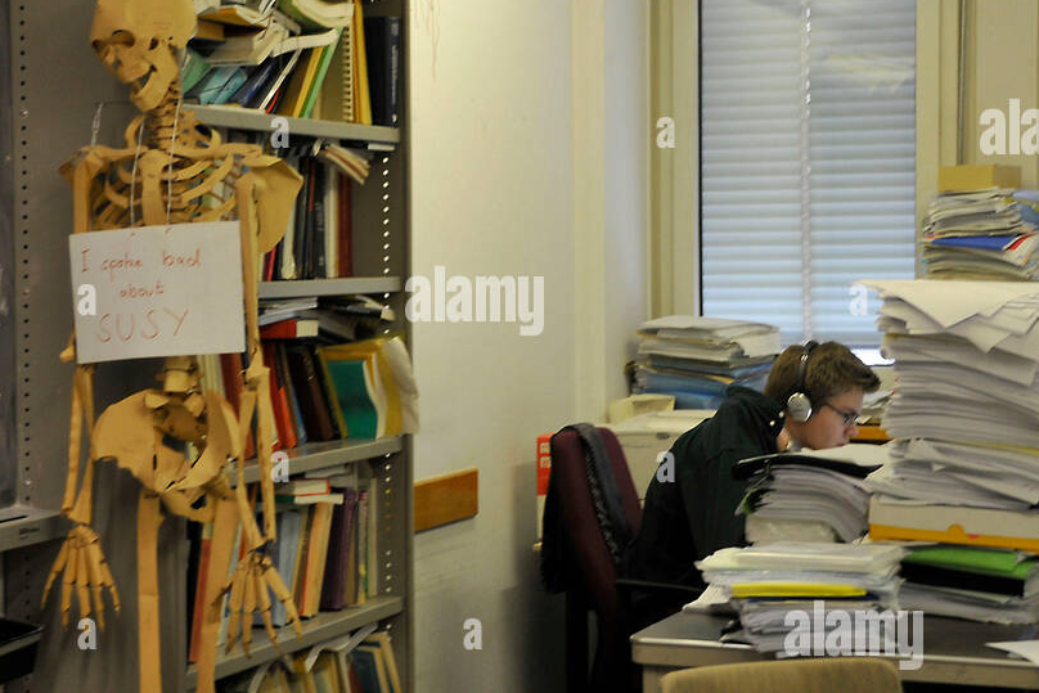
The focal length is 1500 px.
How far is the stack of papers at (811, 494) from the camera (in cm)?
295.5
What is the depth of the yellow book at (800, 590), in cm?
268.0
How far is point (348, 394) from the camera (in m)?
3.211
